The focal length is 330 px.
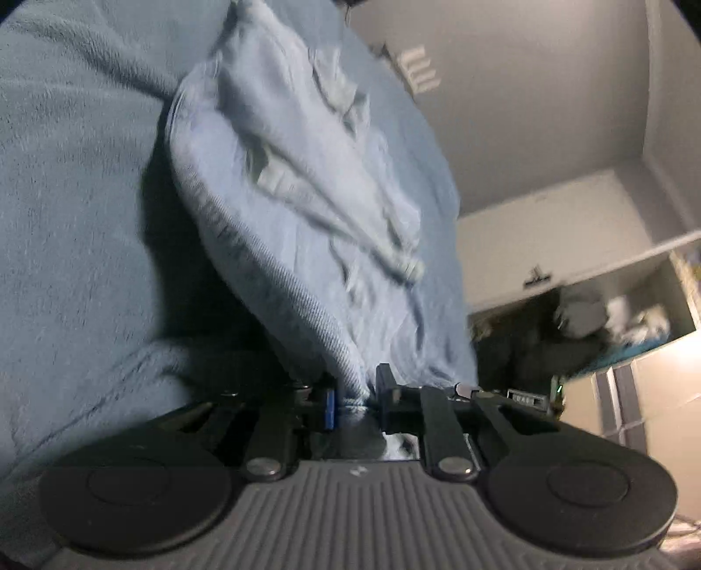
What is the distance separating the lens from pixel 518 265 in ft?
8.790

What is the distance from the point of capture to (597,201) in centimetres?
244.3

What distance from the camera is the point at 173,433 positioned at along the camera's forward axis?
2.58 inches

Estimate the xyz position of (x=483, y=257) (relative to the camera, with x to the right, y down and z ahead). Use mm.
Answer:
(1199, -332, 2910)

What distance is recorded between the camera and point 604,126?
197.0 centimetres

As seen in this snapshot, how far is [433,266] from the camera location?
76.2 centimetres

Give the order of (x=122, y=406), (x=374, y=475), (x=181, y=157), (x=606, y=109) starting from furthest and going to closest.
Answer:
(x=606, y=109), (x=181, y=157), (x=122, y=406), (x=374, y=475)

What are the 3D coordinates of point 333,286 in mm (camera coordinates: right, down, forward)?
(-21, -5, 306)

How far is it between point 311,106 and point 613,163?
3.539m

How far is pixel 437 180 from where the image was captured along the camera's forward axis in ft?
3.260

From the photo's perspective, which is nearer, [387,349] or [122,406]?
[122,406]

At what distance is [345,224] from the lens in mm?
382

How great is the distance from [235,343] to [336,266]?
16.5cm

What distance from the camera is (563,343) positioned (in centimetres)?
193.8

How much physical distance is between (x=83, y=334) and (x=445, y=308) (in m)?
0.724

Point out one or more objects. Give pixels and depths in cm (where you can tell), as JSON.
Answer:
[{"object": "light-blue washed denim jacket", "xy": [307, 211], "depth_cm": 31.8}, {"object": "blue fleece blanket", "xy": [75, 184]}]

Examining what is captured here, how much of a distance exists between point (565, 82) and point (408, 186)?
84.40 inches

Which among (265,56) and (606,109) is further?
(606,109)
